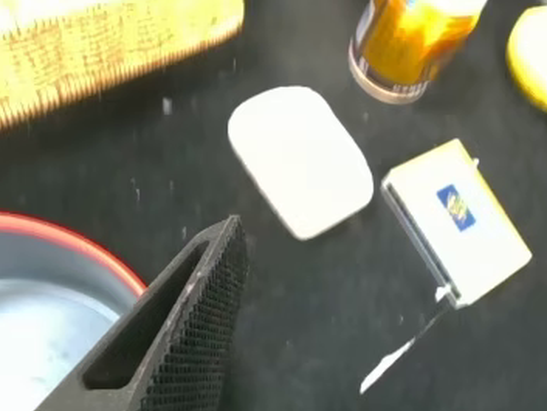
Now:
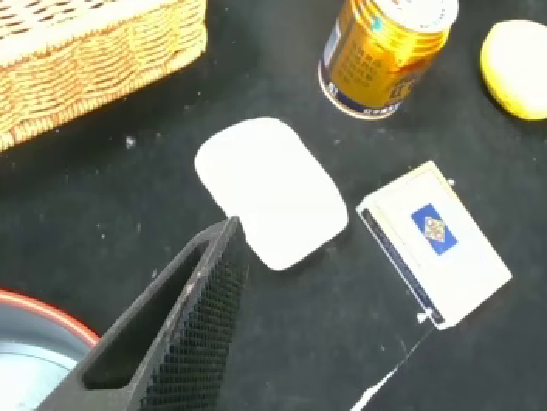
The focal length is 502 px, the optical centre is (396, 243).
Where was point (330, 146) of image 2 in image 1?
[360, 119]
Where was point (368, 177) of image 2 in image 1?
[394, 152]
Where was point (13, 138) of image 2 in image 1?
[57, 91]
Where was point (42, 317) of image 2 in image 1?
[87, 256]
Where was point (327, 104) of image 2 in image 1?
[358, 79]
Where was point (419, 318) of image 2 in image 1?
[438, 293]
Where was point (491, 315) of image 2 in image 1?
[509, 295]
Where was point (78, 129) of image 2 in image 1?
[117, 86]
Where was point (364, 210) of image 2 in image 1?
[389, 185]
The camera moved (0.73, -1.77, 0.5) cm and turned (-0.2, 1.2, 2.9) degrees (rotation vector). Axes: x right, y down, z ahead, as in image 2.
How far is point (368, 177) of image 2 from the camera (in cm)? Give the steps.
Match in image 1: (394, 152)
Lens distortion: small
Without the rotation = (394, 152) rotated by (0.2, -1.2, -2.9) degrees = (379, 151)
Parallax in y = 151 - 177 = -26 px
Pixels from centre = 151 - 243 = -92 px
Depth = (focal length * move down - pixels from centre * move ahead) / parallax = (502 * (-1.77) - (-92) * 0.5) / (-26) = (-888.54 - (-46)) / (-26) = -842.54 / (-26) = 32.4 cm
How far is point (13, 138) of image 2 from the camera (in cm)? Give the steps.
Match in image 1: (57, 91)
Lens distortion: too large to triangulate
Depth ≈ 25.1 cm
